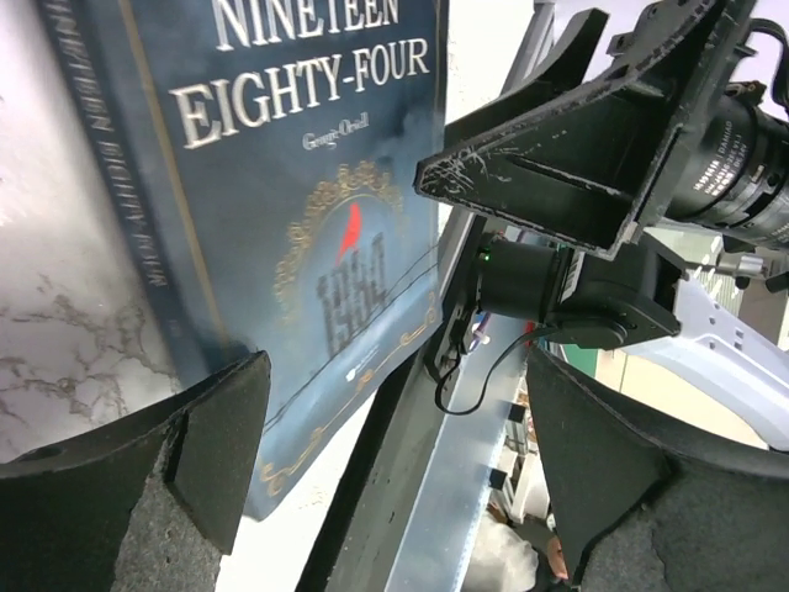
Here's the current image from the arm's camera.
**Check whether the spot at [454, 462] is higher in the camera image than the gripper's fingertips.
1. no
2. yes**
1

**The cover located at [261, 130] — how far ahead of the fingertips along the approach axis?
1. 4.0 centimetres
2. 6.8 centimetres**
1

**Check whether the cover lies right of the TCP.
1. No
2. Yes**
1

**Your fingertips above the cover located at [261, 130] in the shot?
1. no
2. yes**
1

